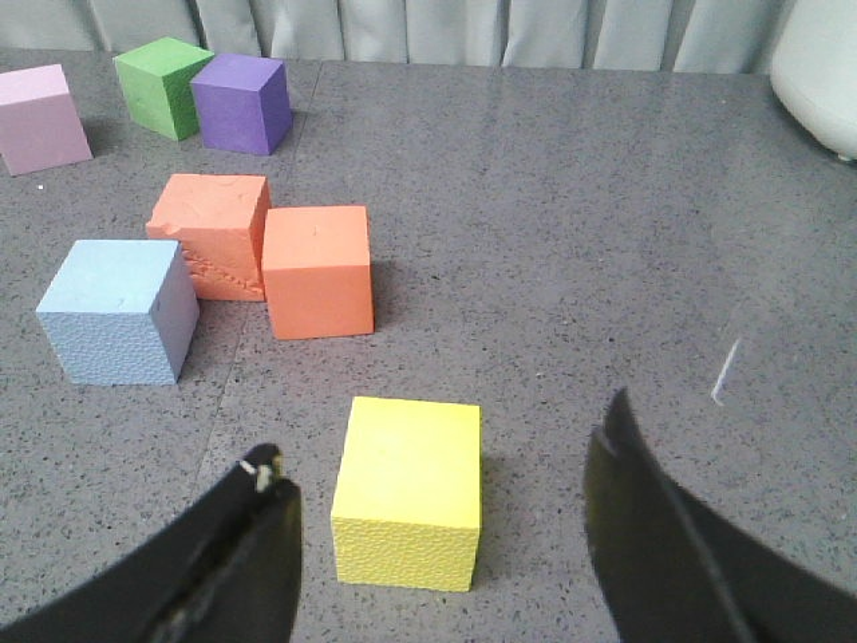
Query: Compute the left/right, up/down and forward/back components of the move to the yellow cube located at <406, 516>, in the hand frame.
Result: left by 1.1 cm, down by 10.1 cm, forward by 12.0 cm
